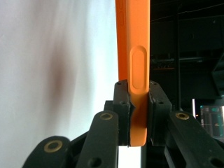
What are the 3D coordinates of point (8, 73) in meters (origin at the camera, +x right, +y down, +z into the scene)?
(-0.067, -0.007, 0.104)

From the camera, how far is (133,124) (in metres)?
0.087

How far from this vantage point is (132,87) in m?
0.085

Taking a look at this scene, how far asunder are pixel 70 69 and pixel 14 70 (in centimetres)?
5.7

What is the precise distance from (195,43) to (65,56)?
1.617 meters

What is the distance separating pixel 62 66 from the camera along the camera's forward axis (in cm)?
14.9

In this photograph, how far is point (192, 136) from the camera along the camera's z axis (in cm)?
5.6

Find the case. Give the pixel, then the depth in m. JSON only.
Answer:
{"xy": [131, 41], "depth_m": 0.078}

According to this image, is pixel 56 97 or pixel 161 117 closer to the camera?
pixel 161 117

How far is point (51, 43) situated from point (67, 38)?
0.023 meters

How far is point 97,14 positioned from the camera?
214mm

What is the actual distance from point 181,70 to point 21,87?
2.051m

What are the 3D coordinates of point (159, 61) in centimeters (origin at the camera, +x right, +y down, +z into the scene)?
(66.5, -31.5, 206.0)

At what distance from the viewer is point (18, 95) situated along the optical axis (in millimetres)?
109

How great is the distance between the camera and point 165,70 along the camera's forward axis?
6.672ft

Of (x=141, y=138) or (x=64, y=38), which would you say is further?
(x=64, y=38)

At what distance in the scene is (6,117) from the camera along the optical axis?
0.102 metres
